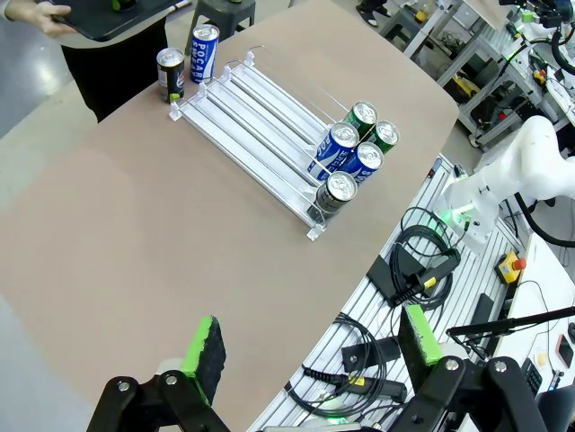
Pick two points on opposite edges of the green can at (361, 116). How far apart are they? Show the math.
Actual span ≈ 5.0 cm
Endpoints: (352, 107), (372, 127)
Span in pixels = √((372 - 352)² + (127 - 107)²) = 28 px
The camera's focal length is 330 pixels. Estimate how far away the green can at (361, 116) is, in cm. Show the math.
Depth = focal length · actual span / span in pixels = 330 · 5.0 / 28 = 58.9 cm
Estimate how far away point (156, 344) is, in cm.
47.6
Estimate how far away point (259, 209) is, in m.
0.599
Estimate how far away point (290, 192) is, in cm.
61.9
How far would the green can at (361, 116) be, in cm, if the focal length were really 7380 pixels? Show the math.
Depth = focal length · actual span / span in pixels = 7380 · 5.0 / 28 = 1317.9 cm
